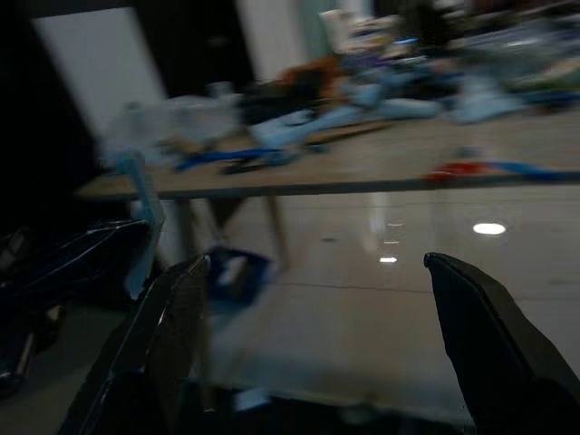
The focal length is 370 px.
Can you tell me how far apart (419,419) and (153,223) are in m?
0.868

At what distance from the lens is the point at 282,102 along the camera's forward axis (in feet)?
2.484

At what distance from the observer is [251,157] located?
628 mm

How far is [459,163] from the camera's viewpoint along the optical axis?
17.60 inches

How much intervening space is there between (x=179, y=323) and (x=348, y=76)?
2.680 ft

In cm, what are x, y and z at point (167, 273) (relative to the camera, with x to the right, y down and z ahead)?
(-3.1, 1.6, 9.3)

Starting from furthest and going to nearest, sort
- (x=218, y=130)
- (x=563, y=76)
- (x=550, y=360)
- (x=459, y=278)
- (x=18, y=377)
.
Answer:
(x=218, y=130), (x=563, y=76), (x=18, y=377), (x=459, y=278), (x=550, y=360)

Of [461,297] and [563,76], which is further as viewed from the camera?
[563,76]

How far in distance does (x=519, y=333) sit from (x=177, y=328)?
0.071 meters

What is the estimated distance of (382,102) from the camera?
644 millimetres

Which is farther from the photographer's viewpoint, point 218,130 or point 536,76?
point 218,130

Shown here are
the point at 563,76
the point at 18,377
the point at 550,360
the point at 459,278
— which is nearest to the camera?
the point at 550,360

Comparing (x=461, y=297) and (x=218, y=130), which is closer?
(x=461, y=297)

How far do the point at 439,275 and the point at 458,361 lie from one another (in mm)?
22

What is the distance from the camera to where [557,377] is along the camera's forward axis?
0.214 ft

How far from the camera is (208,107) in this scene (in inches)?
29.60

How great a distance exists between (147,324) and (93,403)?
0.054 feet

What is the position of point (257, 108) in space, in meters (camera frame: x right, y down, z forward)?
(-0.063, -0.209, 0.747)

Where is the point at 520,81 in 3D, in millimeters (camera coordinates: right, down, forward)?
(336, -189, 532)

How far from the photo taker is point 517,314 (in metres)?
0.077

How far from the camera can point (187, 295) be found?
91 millimetres

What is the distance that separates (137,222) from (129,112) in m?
0.572

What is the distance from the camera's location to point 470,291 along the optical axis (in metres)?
0.083
